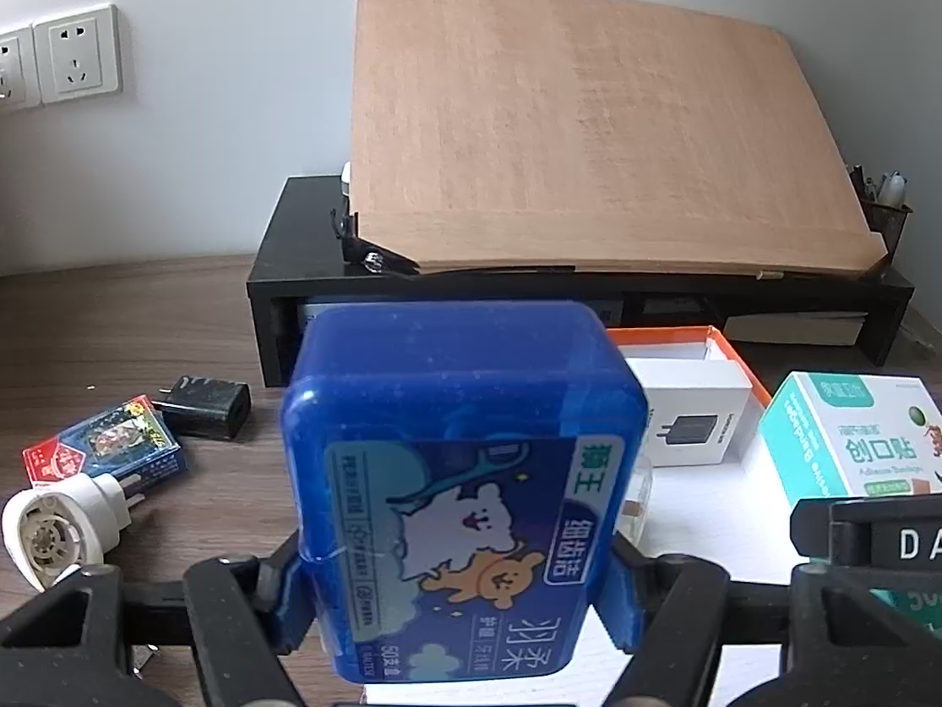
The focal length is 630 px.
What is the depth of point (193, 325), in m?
0.455
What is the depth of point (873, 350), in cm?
44.7
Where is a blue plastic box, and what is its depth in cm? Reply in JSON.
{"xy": [461, 446], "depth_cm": 9.4}
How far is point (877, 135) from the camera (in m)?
0.544
